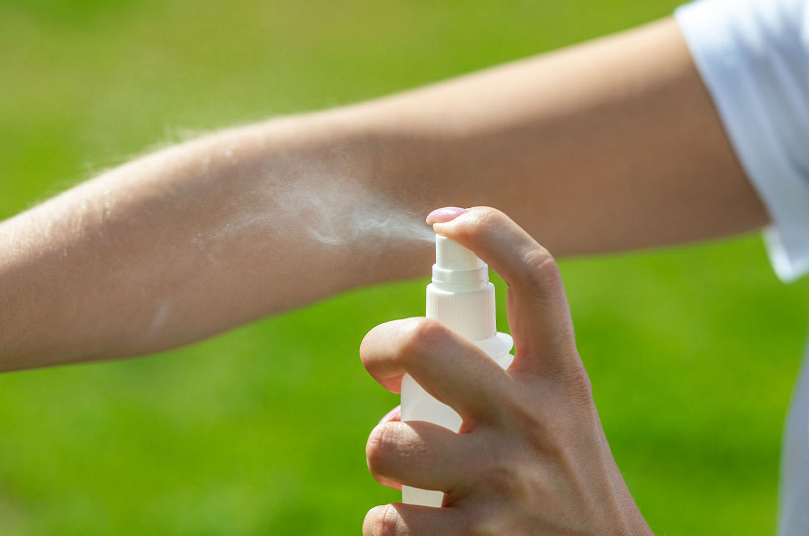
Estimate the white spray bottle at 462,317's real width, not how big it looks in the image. 1.3 in
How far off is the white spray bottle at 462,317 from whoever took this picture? 18.3 in
